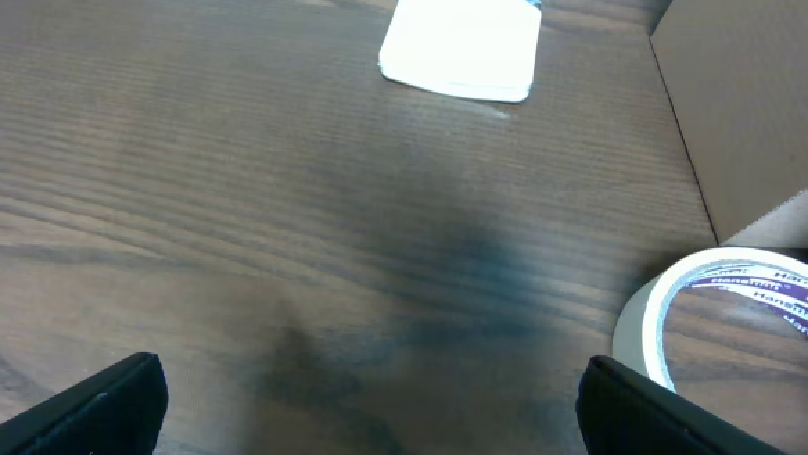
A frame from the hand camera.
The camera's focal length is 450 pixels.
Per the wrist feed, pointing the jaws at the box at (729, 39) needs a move up.
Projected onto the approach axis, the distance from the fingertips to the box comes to 13.7 centimetres.
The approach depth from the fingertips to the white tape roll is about 7.3 centimetres.
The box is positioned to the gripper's right.
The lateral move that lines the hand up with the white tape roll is 14.9 centimetres right.
